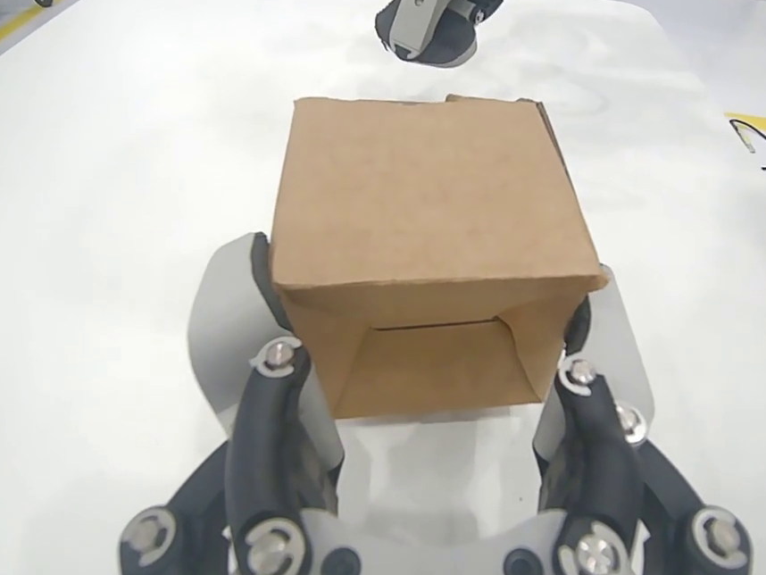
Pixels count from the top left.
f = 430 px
Can you tell whether the carton is broader than 10 cm?
1. No 2. Yes
Answer: 1.
